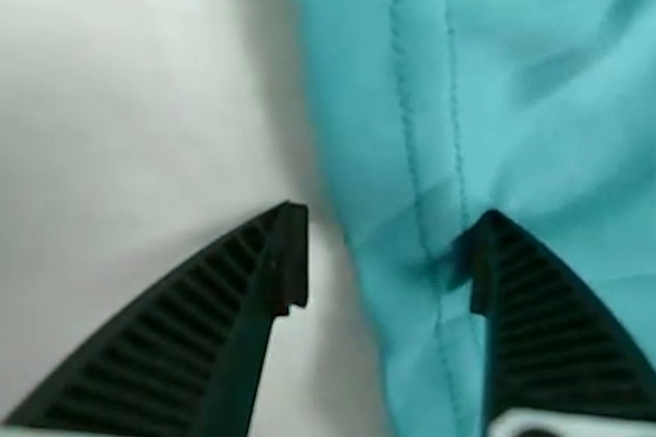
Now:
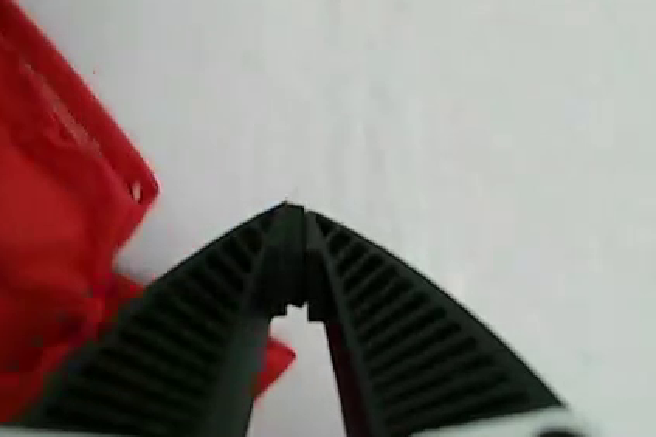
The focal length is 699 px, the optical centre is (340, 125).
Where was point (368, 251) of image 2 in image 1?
on the gripper
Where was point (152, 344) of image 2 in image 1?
on the gripper
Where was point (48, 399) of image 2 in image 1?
on the gripper
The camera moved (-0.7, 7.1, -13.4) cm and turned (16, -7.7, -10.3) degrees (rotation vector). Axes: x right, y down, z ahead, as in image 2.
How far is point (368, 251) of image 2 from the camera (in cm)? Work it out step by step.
Match in image 1: it moves with the camera, so can't triangulate
Depth ≈ 11.7 cm
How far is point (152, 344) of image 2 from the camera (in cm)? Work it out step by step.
Match in image 1: it moves with the camera, so can't triangulate
Depth ≈ 9.3 cm
